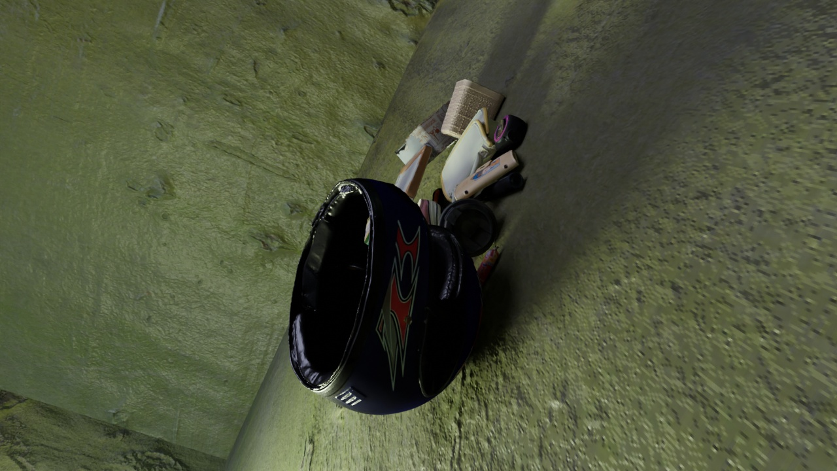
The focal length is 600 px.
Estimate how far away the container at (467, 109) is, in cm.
122.5
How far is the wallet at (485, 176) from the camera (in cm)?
99.7
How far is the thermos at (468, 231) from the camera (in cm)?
97.8
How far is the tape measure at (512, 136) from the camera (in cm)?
102.1
